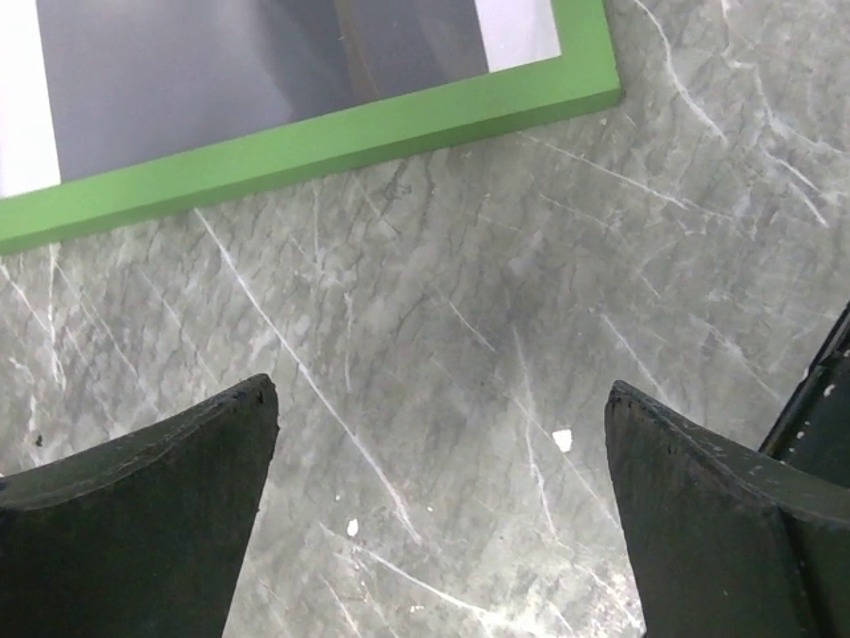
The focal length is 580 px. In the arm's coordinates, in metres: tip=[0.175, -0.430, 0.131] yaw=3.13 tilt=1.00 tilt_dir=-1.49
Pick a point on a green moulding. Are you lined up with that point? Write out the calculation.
Green moulding: pixel (490, 105)
Going straight down, the gripper lands at: (483, 389)
Error right in the picture ≈ 0.004 m
Error up in the picture ≈ 0.125 m
Picture right, in the arm's axes = (cos(yaw), sin(yaw)) = (cos(3.13), sin(3.13)) = (-1.000, 0.012)
Picture up, in the arm's axes = (-sin(yaw), cos(yaw)) = (-0.012, -1.000)
Move = error right * picture right + error up * picture up = 0.004 * (-1.000, 0.012) + 0.125 * (-0.012, -1.000) = (-0.005, -0.125) m
Goal = tip + move = (0.175, -0.430) + (-0.005, -0.125) = (0.170, -0.555) m
Length of the move = sqrt((-0.005)^2 + (-0.125)^2) = 0.125 m
Lined up (within 0.02 m)? 0.125 >= 0.02, so no
